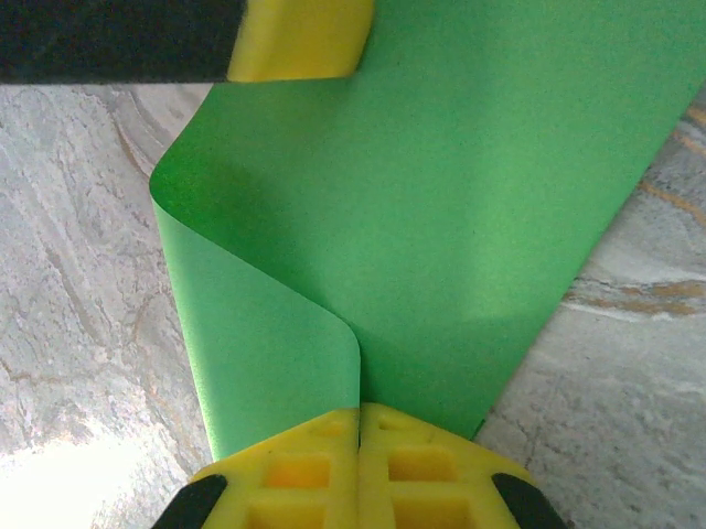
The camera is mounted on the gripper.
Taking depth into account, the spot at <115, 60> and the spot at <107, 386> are 0.12 meters apart.
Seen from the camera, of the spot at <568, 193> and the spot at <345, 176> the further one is the spot at <345, 176>.
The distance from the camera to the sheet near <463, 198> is 0.08 meters.
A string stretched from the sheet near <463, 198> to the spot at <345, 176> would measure 0.03 meters.
